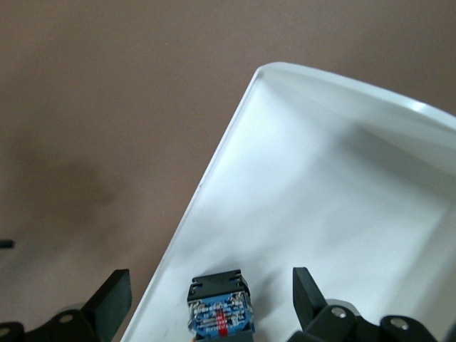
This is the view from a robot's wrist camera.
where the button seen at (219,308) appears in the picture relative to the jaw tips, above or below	below
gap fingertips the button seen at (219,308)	0.027m
